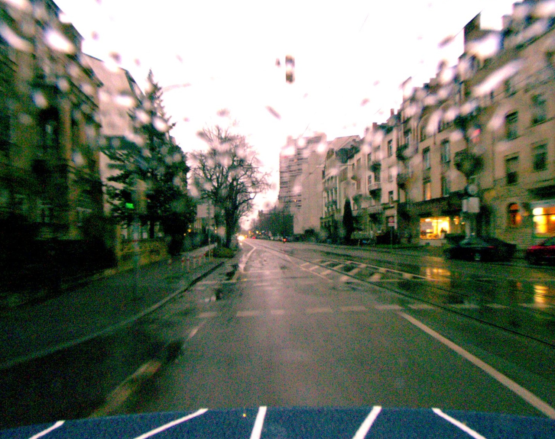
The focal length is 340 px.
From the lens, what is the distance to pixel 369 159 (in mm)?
55959

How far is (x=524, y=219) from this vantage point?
84.7 feet

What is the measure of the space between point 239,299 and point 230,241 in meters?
29.0

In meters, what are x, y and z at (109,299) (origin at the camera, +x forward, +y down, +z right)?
(8.87, 2.17, -4.58)

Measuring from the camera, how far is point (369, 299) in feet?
27.6

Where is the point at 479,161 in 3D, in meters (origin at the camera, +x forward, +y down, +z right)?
(29.94, -4.83, 17.13)

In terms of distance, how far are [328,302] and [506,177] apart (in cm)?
2624

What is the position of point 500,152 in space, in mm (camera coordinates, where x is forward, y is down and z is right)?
(28343, -5266, 17845)

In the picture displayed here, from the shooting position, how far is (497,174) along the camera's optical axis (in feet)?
93.7

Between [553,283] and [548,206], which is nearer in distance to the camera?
[553,283]

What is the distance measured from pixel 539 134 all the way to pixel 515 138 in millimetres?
3419

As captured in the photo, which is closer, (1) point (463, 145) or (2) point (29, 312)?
(2) point (29, 312)

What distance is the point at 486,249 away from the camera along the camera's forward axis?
66.3 feet

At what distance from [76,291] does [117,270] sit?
3796 mm

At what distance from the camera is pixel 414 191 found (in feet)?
136

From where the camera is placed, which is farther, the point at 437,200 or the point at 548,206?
the point at 437,200

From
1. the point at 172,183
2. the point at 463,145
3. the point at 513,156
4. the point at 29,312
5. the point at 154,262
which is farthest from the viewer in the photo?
the point at 463,145

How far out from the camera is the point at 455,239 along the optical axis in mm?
28297

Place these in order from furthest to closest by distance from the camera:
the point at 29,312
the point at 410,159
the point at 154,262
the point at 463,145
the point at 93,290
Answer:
1. the point at 410,159
2. the point at 463,145
3. the point at 154,262
4. the point at 93,290
5. the point at 29,312

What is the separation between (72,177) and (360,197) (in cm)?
4648

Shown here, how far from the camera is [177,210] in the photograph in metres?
21.1

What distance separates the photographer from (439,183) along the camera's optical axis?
36.4 m

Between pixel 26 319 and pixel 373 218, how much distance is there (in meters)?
49.3
